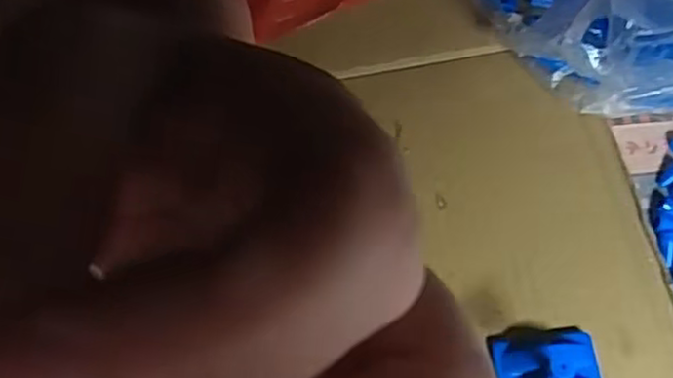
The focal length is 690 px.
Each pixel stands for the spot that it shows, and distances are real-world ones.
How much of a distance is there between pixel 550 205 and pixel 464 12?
0.399ft

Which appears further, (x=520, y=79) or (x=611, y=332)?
(x=520, y=79)

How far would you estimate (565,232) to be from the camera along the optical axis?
33.8 cm

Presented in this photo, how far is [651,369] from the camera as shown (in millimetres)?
312

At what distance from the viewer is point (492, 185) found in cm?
34.7

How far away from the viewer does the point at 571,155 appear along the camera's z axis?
1.153 feet

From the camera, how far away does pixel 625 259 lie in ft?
1.081

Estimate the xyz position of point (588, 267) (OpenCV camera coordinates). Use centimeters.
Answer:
(12.0, 3.7, 33.0)

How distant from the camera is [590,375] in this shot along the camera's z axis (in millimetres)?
305

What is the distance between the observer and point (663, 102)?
34.9 centimetres

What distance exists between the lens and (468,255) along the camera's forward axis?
335 millimetres

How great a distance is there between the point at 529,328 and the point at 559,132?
103mm

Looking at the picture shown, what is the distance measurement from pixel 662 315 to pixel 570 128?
10.0cm

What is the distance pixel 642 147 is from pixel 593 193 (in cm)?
4.3

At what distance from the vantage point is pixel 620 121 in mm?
363

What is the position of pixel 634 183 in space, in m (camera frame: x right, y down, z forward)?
(0.151, -0.003, 0.348)

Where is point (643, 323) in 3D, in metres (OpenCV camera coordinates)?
(0.140, 0.061, 0.318)

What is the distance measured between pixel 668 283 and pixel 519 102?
0.374ft

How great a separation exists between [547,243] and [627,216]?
42 mm
